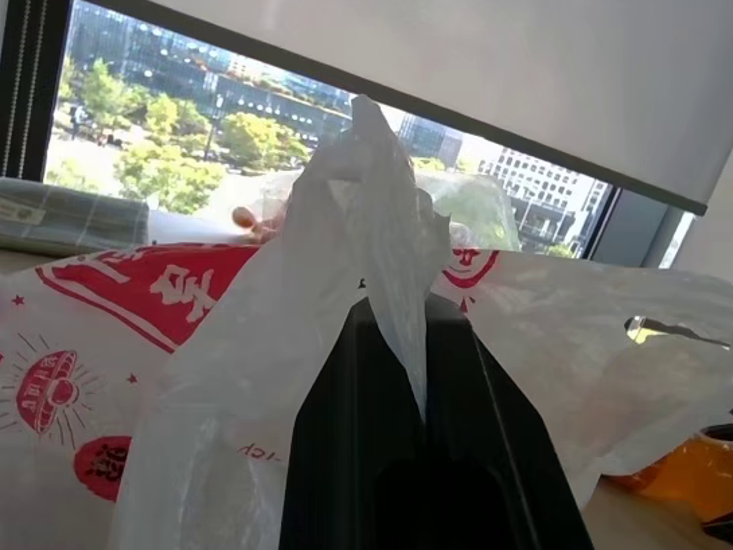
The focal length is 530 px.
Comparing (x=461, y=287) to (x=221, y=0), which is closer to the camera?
(x=461, y=287)

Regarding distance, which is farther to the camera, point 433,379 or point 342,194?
point 342,194

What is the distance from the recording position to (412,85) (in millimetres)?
752

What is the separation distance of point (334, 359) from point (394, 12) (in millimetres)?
710

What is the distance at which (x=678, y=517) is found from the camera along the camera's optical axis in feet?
1.118

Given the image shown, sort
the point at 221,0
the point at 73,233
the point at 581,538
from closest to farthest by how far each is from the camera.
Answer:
1. the point at 581,538
2. the point at 73,233
3. the point at 221,0

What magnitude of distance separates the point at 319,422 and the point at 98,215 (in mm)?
437

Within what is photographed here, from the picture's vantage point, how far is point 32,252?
38.8 cm

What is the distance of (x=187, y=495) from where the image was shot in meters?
0.097

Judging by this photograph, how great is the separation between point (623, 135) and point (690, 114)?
125 millimetres

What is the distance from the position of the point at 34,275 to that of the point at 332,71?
2.021 feet

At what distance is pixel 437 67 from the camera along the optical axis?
74.8 cm

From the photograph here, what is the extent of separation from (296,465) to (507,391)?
0.027 meters

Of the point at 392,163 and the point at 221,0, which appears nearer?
the point at 392,163

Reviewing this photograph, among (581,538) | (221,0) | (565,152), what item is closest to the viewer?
(581,538)

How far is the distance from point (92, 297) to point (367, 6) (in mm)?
625

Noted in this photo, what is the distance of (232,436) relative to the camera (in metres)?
0.102

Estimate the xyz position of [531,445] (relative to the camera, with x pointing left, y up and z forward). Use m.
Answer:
(-0.019, -0.020, 0.063)

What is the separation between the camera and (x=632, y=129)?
0.879 metres

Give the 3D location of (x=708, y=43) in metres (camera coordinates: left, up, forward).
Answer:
(-0.542, 0.368, 0.851)

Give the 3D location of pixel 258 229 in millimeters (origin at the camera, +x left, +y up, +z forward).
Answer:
(121, 52, 595)

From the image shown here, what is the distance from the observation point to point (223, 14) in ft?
1.988

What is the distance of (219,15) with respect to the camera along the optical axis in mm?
604
